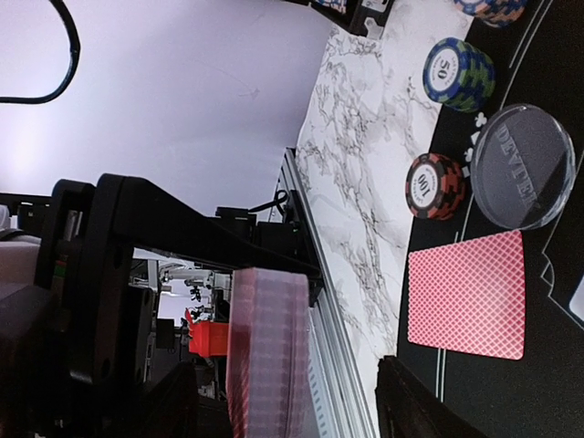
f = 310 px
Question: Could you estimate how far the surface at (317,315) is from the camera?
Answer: approx. 0.38 meters

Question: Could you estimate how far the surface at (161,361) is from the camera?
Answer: approx. 3.00 meters

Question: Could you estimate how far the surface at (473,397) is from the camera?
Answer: approx. 0.13 meters

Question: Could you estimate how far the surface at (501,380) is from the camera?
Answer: approx. 0.12 meters

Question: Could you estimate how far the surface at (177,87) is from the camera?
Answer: approx. 0.50 meters

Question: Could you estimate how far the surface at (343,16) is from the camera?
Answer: approx. 0.29 meters

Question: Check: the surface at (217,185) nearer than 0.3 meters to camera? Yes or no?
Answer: no

